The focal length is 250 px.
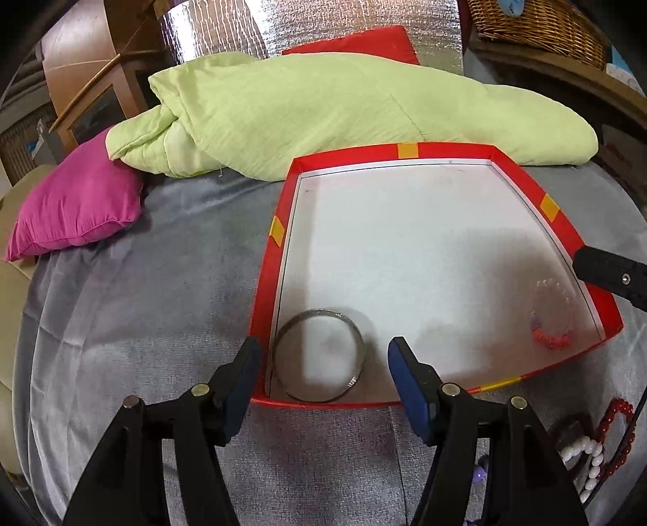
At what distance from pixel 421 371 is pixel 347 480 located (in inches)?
3.12

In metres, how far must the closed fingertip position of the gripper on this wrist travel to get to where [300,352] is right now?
0.033

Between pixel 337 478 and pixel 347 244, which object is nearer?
pixel 337 478

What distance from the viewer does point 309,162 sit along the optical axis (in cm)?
28.1

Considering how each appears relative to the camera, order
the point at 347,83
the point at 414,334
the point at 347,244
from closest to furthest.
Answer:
the point at 414,334 < the point at 347,244 < the point at 347,83

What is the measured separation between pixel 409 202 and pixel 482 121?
18.6 centimetres

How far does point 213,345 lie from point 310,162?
23.2 cm

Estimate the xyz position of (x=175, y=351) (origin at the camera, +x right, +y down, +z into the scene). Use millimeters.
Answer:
(-125, 62, 176)

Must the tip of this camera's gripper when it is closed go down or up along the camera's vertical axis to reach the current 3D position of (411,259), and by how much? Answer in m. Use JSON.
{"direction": "up", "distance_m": 0.049}

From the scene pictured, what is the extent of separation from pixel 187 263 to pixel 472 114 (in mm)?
403

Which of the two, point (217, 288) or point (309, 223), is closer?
point (217, 288)

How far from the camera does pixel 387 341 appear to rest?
0.148 meters

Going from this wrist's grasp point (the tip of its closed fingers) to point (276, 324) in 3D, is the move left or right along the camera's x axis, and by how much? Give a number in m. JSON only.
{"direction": "left", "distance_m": 0.033}

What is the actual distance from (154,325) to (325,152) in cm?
27.0

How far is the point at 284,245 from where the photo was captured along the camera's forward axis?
216 mm

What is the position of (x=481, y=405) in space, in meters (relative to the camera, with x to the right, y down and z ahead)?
(0.058, 0.047, 0.068)

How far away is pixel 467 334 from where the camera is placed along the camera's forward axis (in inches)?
5.34

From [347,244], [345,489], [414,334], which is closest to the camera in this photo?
[345,489]

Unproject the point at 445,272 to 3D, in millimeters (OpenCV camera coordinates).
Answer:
(91, -4, 168)

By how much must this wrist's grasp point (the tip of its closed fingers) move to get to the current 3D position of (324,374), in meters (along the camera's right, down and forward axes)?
(0.001, 0.024, 0.013)

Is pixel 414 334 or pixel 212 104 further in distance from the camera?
pixel 212 104

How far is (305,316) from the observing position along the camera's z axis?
0.173 metres

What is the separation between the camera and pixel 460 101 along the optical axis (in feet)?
0.749

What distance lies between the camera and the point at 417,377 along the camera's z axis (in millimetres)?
85

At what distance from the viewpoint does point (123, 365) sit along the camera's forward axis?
17.5 cm

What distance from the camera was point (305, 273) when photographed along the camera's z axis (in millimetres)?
198

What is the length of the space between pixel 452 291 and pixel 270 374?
0.137 metres
